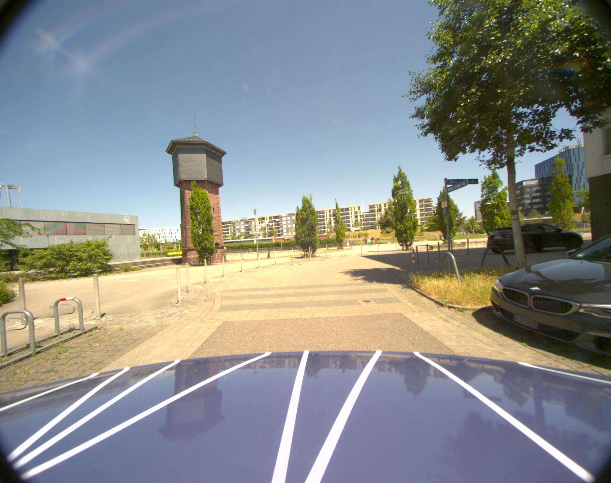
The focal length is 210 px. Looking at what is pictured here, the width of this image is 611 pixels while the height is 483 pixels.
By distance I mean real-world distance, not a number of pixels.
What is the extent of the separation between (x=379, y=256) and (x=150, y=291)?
1459 centimetres

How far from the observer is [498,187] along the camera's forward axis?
19.8 metres

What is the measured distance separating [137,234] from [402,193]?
149 ft

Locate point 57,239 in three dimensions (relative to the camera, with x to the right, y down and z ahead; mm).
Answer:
(-35874, -593, 30934)

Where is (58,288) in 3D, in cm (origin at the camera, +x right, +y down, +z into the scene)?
(-1290, 232, 1114)

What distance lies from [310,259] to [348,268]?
250 inches

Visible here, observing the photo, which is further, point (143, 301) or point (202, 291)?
point (202, 291)

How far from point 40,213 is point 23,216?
62.2 inches

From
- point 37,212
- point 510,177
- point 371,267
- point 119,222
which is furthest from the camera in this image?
point 119,222

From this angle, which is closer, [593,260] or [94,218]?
[593,260]

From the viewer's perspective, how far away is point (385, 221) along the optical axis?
3915cm

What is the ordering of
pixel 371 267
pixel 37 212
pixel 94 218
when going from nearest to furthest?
pixel 371 267 < pixel 37 212 < pixel 94 218

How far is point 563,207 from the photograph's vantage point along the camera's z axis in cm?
2097

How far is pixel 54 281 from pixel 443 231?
116 feet

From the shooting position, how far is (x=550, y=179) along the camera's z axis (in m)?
21.5

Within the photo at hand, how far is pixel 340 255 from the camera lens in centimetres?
2096

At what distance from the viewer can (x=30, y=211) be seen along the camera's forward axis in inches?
1135

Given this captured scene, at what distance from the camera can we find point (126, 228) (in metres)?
38.6

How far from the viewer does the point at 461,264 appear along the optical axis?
10.3m

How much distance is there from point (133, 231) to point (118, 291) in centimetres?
3980

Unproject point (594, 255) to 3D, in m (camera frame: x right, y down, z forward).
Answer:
(4.77, 0.20, 3.56)

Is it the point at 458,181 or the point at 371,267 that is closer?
the point at 458,181

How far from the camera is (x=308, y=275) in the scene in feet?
33.0
